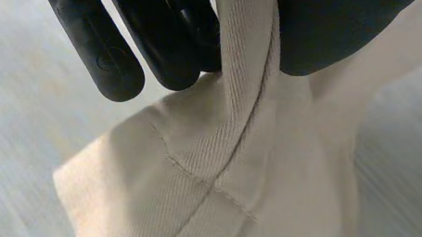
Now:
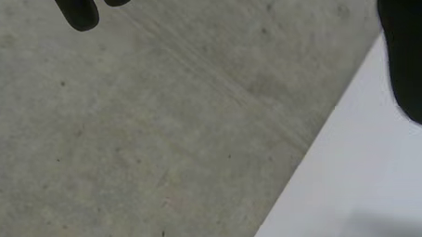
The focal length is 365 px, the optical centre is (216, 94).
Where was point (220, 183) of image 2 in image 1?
out of view
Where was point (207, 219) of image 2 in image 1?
out of view
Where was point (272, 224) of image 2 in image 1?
out of view
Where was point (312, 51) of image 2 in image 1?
out of view
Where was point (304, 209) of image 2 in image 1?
out of view
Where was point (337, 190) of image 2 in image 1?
out of view
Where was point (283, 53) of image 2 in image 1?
out of view
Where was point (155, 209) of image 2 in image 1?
out of view
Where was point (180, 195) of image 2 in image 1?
out of view
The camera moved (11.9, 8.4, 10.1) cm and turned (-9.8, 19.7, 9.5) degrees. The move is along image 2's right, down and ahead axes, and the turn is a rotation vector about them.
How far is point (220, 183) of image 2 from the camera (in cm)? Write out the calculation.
In image 1: out of view, so can't triangulate
Depth ≈ 48.3 cm
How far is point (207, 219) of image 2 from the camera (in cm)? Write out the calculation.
In image 1: out of view, so can't triangulate
Depth ≈ 47.1 cm
